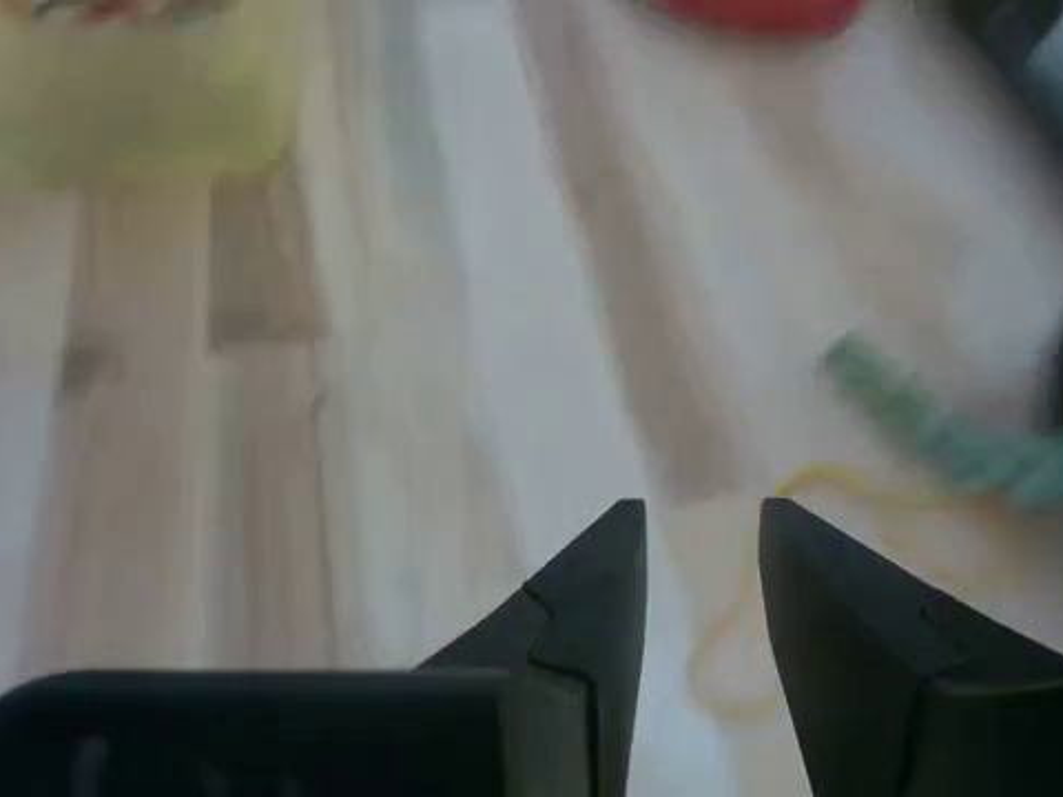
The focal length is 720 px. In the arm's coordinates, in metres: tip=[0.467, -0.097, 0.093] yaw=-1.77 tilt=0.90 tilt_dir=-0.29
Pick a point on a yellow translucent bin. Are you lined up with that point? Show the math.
Yellow translucent bin: at (85, 89)
Where the gripper would land if lowered vertically: (628, 664)
Offset right in the picture: about -0.187 m
Offset up in the picture: about 0.168 m
Picture right, in the arm's axes = (cos(yaw), sin(yaw)) = (cos(-1.77), sin(-1.77)) = (-0.198, -0.980)
Picture up, in the arm's axes = (-sin(yaw), cos(yaw)) = (0.980, -0.198)
Move = offset right * picture right + offset up * picture up = -0.187 * (-0.198, -0.980) + 0.168 * (0.980, -0.198) = (0.202, 0.150) m
Target = tip + move = (0.467, -0.097) + (0.202, 0.150) = (0.669, 0.053) m
Distance to move = sqrt(0.202^2 + 0.150^2) = 0.252 m
Lined up (within 0.02 m)? 0.252 >= 0.02, so no
